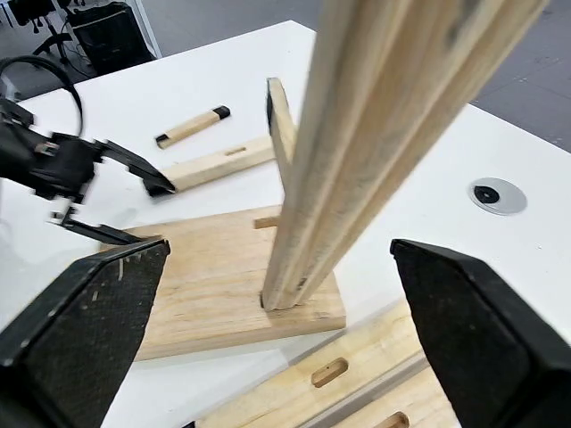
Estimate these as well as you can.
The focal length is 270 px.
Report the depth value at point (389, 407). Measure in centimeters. 19.6 cm
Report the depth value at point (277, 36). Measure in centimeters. 63.2 cm
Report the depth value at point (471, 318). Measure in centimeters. 6.0 cm
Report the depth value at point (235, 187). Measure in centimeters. 35.5 cm
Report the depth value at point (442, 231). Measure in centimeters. 28.6 cm
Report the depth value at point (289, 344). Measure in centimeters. 23.4 cm
